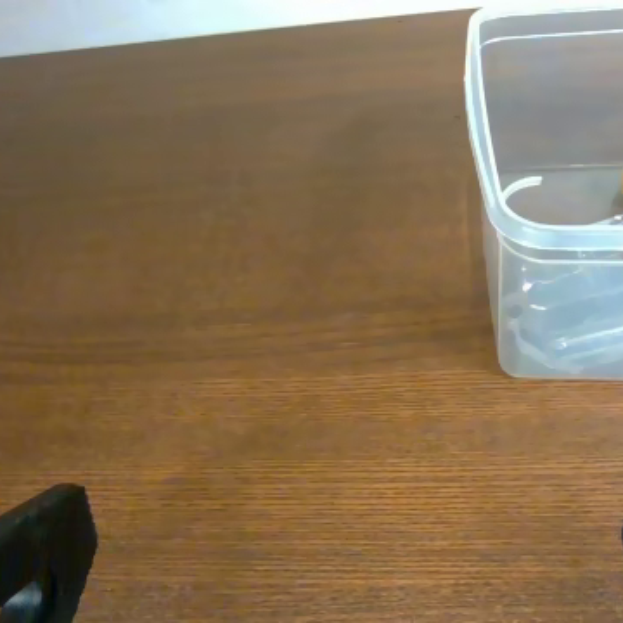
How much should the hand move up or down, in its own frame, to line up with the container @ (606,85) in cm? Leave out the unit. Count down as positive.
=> -4.9
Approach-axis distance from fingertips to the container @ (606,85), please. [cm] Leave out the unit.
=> 27.1
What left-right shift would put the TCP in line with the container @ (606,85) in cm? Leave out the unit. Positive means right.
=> 13.8
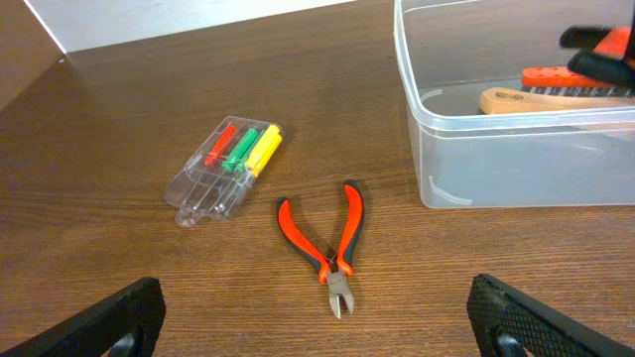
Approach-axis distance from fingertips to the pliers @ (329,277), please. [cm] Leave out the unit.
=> 9.8
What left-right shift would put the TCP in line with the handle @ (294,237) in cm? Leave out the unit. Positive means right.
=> -1.8
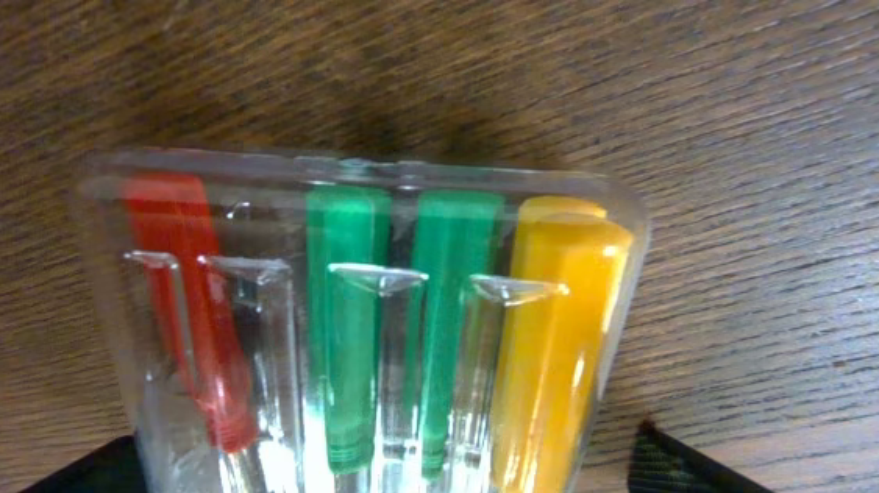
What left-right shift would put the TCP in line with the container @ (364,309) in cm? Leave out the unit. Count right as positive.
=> -0.3
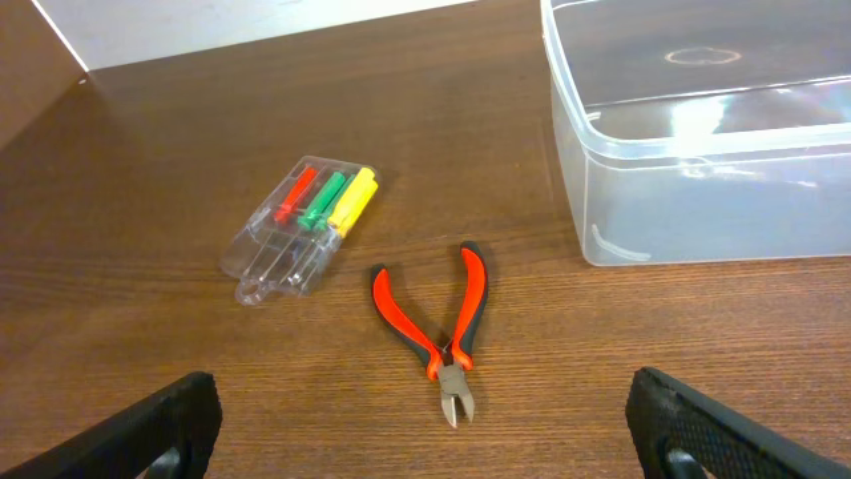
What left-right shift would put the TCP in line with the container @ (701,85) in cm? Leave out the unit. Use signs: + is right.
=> 20.8
